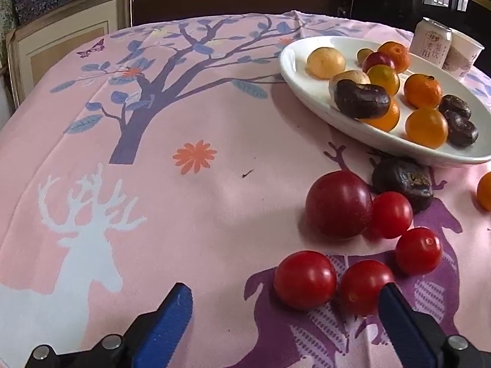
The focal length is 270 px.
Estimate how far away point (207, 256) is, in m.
0.149
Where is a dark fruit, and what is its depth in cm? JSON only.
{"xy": [395, 174], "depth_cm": 17.1}
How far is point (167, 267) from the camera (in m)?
0.141
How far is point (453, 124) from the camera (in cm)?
21.8
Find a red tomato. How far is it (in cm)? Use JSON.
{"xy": [363, 280], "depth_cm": 12.3}
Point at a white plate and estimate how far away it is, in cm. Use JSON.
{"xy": [368, 134], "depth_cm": 18.1}
